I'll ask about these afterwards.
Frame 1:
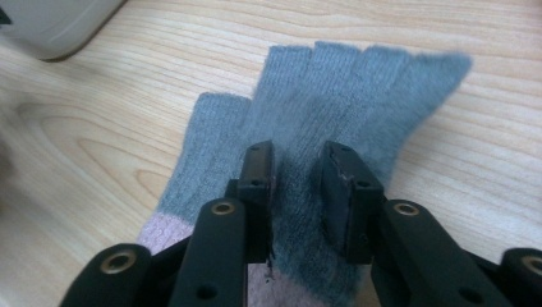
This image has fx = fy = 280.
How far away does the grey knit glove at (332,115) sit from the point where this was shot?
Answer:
Estimated at 4.1 in.
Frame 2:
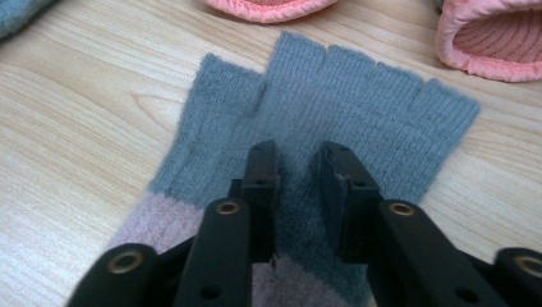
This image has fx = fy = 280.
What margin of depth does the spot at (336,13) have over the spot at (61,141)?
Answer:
Something like 1.4 in.
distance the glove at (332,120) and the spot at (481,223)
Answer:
My estimate is 3.0 in.
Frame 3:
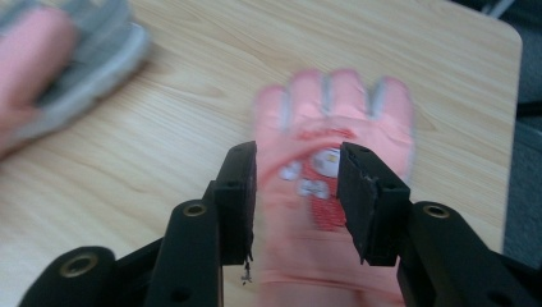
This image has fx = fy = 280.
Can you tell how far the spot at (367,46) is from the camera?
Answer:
Around 10.4 in.
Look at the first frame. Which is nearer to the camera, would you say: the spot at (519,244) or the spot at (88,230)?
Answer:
The spot at (519,244), by the look of it.
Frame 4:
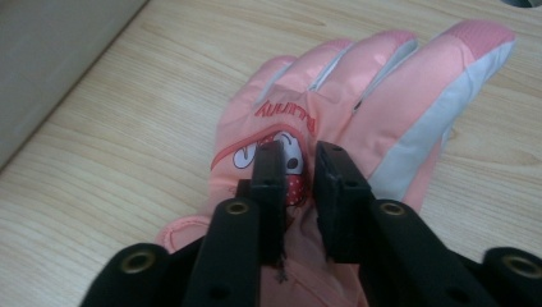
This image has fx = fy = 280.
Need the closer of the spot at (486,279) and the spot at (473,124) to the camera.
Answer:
The spot at (486,279), by the look of it.
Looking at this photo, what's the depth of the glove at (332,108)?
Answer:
The glove at (332,108) sits about 5.1 in away.
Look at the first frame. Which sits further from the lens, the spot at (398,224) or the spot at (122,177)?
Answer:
Looks like the spot at (122,177).
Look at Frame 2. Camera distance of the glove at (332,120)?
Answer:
4.2 in from the camera.
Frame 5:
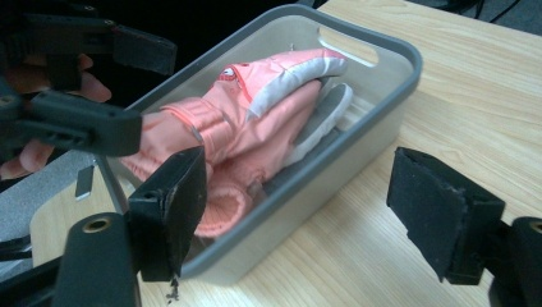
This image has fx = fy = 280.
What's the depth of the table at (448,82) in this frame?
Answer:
About 12.1 in.
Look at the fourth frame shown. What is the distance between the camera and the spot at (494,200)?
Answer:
Its depth is about 6.6 in.
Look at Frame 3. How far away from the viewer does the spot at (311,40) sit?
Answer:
Maybe 10.3 in.
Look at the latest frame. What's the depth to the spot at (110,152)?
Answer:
I'd estimate 4.9 in.
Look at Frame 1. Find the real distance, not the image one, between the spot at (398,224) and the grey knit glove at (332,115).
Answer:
Looks like 2.1 in.
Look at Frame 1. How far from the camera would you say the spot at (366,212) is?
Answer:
Roughly 2.8 in.
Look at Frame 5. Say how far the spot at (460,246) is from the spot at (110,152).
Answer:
Estimated: 5.3 in.
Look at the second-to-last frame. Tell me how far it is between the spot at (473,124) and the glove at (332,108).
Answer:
Around 4.9 in.
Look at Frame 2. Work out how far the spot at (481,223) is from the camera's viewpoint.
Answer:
The camera is 4.5 in from the spot at (481,223).
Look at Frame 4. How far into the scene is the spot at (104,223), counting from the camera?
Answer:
It's about 6.6 in away.
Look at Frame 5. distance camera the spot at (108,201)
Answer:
Roughly 13.4 in from the viewpoint.
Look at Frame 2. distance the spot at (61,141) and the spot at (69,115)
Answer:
Somewhere around 0.5 in.
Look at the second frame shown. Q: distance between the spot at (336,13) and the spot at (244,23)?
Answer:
The distance is about 2.1 in.
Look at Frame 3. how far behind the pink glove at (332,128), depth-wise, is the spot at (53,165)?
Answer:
It's 0.9 in deeper.
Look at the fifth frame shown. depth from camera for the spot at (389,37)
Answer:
Estimated at 9.5 in.
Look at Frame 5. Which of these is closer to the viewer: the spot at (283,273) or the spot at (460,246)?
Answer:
The spot at (460,246) is nearer.
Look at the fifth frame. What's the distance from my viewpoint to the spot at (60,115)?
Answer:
Estimated at 4.4 in.
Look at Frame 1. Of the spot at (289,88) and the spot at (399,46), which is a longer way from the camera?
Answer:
That's the spot at (399,46).
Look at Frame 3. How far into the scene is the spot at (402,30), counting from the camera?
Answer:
11.1 in or so.
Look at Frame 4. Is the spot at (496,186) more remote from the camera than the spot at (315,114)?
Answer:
yes
